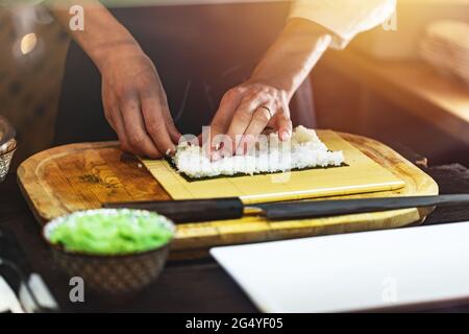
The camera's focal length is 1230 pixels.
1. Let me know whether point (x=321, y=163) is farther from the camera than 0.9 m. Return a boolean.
true
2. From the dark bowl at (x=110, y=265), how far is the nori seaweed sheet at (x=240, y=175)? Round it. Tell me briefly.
Around 0.3 m.
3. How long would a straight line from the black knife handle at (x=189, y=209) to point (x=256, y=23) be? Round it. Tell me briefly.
Straight line: 0.6 m.
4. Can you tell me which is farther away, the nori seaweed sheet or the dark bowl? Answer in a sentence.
The nori seaweed sheet is farther.
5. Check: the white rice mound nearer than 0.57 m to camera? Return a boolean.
false
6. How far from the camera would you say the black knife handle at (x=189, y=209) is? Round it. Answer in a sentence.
The black knife handle at (x=189, y=209) sits about 1.2 m away.
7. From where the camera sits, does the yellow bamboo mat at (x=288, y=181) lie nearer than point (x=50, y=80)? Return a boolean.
true
